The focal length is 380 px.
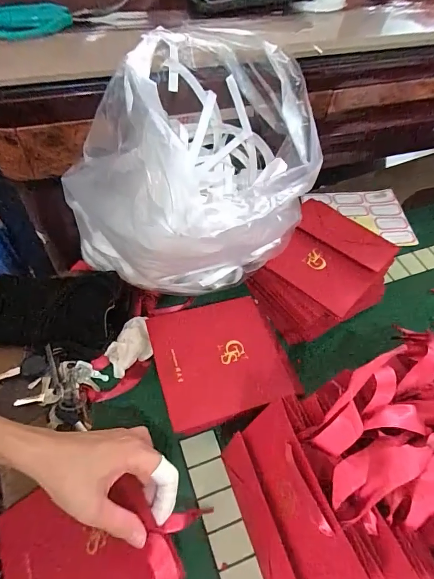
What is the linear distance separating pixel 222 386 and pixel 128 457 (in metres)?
0.13

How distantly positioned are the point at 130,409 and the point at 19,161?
0.31m

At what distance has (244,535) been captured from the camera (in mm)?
369

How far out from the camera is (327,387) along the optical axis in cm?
32.4

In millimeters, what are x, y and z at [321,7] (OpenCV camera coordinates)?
(133, -360, 482)

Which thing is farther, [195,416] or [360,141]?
[360,141]

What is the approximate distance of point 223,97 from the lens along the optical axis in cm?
44.2

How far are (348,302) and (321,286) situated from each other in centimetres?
3.7

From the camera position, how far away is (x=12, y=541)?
35.2 cm

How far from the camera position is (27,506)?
370 mm

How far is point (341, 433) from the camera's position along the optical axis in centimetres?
28.0

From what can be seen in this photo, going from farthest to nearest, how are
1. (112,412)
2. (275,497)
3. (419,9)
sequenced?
(419,9)
(112,412)
(275,497)

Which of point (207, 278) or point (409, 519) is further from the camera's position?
point (207, 278)

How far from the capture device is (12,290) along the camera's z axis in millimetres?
491

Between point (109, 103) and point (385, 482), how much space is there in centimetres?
41.9

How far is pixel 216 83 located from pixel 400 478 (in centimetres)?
41.4

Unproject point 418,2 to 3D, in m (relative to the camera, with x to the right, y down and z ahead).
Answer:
(0.268, -0.382, 0.504)

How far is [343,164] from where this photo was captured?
2.036 feet

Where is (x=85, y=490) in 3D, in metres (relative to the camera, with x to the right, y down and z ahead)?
(-0.106, 0.162, 0.305)

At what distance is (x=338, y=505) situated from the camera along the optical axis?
27.3 cm

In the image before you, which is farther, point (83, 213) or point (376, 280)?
point (376, 280)

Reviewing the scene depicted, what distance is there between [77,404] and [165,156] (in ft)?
1.03

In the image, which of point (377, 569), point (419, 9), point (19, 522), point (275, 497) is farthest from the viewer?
point (419, 9)
